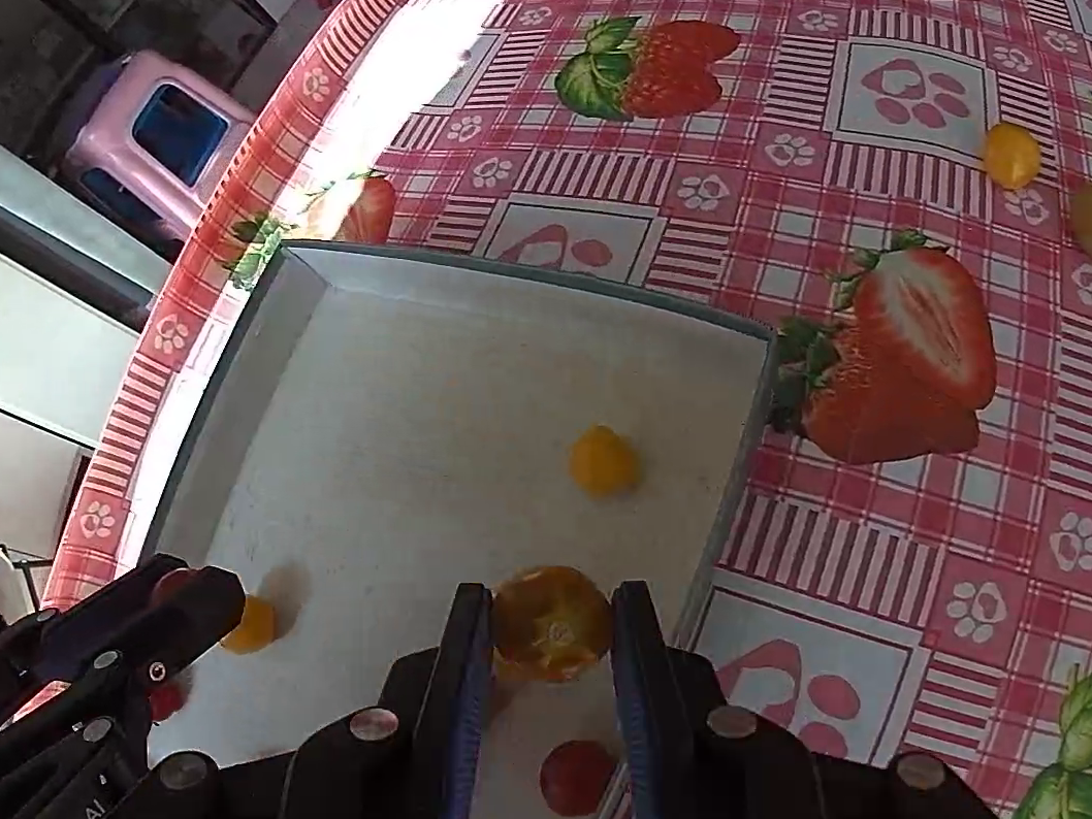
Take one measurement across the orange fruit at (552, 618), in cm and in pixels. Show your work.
Physical span ≈ 2.2 cm
Endpoints: (552, 566), (552, 682)
Span in the image = 682 - 566 = 116 px
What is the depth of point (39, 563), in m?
1.029
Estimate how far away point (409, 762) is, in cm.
7.0
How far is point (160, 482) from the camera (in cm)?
25.7
